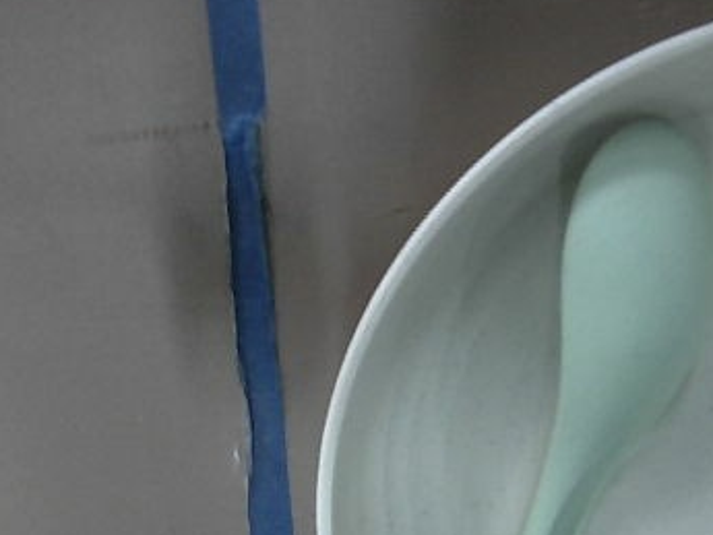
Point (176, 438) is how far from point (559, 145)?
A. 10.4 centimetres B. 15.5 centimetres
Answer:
A
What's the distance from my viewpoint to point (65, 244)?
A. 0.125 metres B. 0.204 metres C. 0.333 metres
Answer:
B
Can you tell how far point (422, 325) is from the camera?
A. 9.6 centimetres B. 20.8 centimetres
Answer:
B
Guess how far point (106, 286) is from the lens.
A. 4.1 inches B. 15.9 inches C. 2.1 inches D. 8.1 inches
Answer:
D
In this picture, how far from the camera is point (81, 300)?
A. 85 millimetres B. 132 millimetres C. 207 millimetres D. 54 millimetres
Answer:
C
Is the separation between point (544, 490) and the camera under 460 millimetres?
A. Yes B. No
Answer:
A
